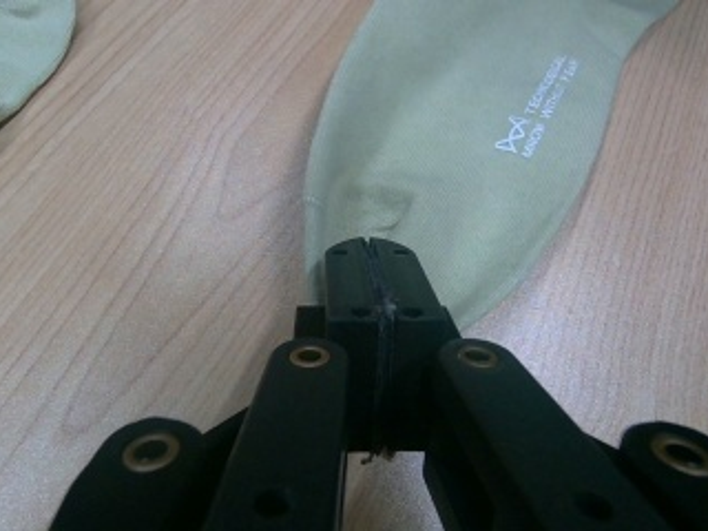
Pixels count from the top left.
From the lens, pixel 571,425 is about 5.8 cm away.
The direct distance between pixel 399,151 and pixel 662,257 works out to 7.3 cm.
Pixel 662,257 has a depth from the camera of 12.7 cm.
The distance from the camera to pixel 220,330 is 10.8 cm.
